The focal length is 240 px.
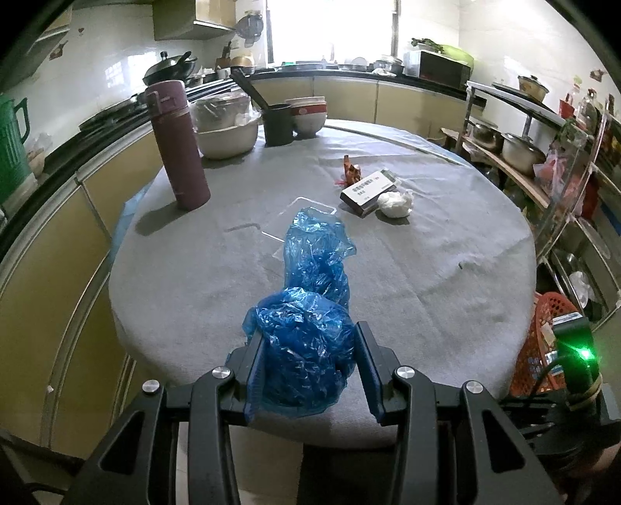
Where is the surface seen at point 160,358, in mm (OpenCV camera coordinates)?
(-154, 94, 197)

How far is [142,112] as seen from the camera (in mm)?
453

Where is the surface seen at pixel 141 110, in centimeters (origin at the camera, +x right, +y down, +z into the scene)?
(-50.5, -46.6, 46.3)

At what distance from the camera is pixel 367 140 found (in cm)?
57.8

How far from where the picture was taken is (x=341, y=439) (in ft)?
0.53

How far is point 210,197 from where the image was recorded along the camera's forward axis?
15.29 inches

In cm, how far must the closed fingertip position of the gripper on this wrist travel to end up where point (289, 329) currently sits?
2.8

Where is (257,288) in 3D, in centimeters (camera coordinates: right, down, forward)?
(-5.8, 2.4, 25.7)

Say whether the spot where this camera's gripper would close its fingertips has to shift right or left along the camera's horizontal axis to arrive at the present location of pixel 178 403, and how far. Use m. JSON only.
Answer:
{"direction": "left", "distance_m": 0.045}

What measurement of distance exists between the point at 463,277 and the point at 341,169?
0.31 metres

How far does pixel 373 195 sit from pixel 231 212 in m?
0.22

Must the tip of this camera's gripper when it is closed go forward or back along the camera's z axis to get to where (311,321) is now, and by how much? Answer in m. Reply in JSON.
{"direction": "back", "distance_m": 0.021}

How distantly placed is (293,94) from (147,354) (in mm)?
1655

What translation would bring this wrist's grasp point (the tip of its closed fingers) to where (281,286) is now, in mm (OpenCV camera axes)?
(-31, -14, 129)

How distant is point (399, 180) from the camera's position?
384mm

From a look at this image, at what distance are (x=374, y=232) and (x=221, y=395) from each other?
292 millimetres

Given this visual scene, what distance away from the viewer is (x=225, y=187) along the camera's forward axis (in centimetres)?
41.2

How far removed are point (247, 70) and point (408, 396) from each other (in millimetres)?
2094

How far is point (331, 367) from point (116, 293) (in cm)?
31.3

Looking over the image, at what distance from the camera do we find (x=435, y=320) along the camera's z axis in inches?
8.90

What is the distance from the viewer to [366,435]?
6.27 inches

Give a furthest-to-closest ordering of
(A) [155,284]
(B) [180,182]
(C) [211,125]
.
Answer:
(C) [211,125], (B) [180,182], (A) [155,284]

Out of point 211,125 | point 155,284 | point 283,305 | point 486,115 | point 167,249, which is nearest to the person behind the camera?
point 283,305

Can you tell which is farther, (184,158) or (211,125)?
(211,125)

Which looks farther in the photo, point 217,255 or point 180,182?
point 180,182

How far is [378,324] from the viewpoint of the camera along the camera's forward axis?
22.7 centimetres

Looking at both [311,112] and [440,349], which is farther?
[311,112]
